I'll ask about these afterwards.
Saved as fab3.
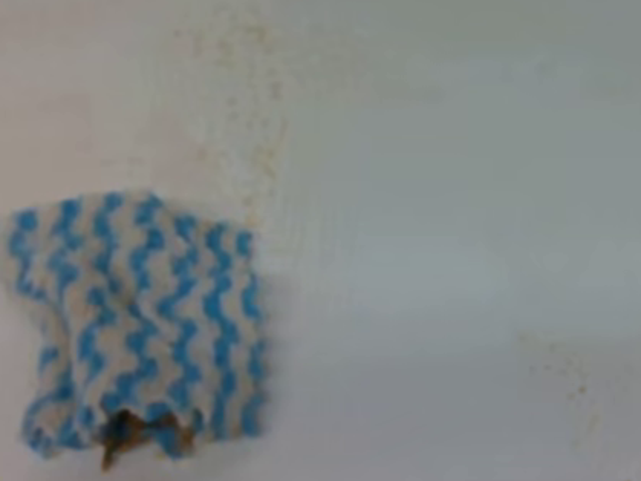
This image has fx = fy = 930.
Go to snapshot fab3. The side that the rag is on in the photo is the left.
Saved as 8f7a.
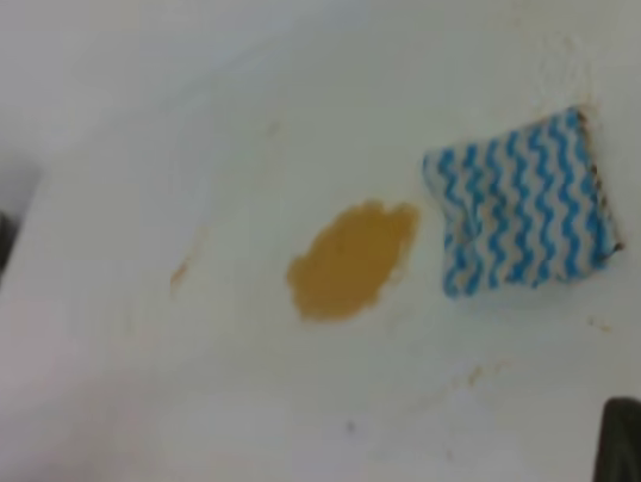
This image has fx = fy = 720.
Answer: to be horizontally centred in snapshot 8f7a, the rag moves left.
